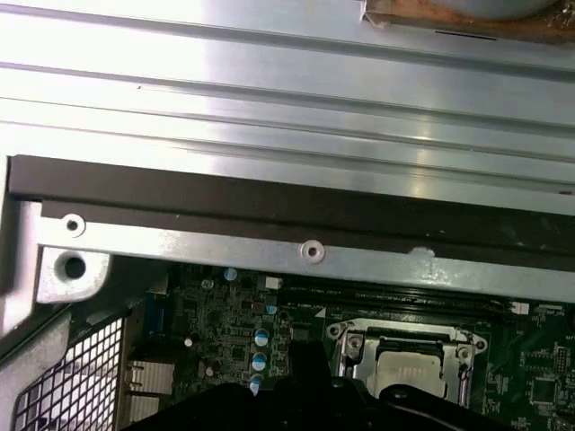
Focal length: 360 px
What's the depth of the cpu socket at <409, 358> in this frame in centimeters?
21.6 centimeters
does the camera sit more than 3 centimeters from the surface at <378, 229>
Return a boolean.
true
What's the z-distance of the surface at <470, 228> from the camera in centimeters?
7.3 centimeters
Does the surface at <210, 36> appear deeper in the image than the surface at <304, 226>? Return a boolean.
true
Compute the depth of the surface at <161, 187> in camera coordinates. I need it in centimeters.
7.2 centimeters
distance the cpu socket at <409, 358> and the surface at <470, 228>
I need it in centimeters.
16.9 centimeters
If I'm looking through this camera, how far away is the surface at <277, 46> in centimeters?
24.7 centimeters
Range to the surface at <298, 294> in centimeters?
22.1 centimeters
